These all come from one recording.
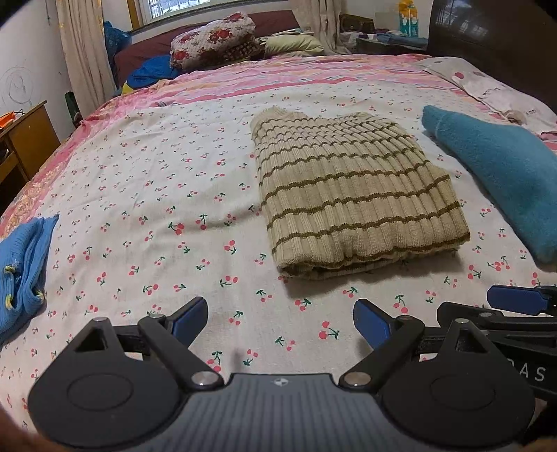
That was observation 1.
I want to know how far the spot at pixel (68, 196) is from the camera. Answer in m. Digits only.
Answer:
0.365
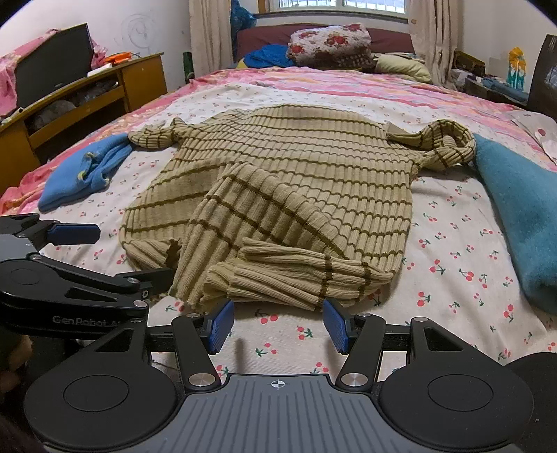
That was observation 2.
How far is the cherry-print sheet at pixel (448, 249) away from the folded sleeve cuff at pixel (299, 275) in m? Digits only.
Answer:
0.168
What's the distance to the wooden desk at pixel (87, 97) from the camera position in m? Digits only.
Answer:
0.917
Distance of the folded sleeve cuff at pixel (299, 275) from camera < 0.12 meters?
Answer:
no
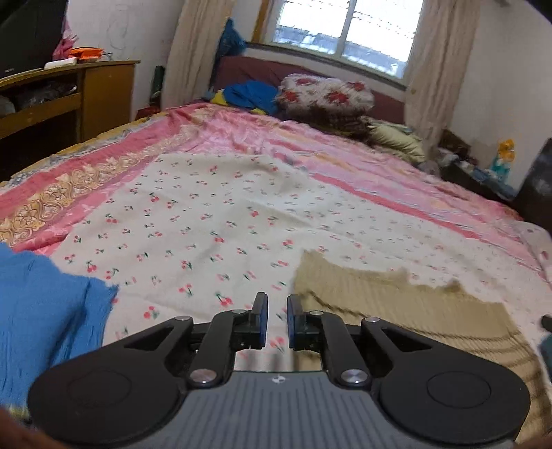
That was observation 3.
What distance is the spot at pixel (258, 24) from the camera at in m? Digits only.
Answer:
1.643
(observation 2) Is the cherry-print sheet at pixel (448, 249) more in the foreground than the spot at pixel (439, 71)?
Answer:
yes
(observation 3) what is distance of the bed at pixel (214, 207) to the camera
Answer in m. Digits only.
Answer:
0.340
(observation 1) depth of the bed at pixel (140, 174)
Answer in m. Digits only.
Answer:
0.358
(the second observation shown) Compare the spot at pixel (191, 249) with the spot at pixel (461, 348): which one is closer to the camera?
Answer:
spot at pixel (461, 348)
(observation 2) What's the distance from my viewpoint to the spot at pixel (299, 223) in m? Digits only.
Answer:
0.214
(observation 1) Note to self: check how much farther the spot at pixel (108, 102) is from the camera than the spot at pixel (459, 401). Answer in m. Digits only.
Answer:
0.881
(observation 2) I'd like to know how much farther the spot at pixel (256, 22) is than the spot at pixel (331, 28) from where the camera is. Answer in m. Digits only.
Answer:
0.473
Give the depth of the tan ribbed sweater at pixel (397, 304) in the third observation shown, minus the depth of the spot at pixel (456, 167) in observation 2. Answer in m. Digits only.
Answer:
-0.072
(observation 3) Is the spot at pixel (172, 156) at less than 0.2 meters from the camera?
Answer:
no
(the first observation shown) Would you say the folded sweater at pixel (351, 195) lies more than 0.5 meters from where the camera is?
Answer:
no
